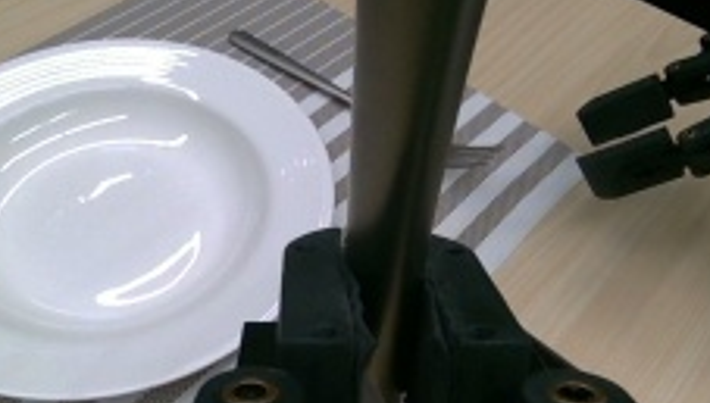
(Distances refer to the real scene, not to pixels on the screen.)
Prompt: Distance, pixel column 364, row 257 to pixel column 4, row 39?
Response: 41.1 cm.

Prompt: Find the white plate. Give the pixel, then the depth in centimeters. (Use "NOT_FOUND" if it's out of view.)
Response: column 79, row 192, 33.5 cm

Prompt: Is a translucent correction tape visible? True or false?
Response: False.

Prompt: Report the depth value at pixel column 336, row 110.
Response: 40.3 cm.

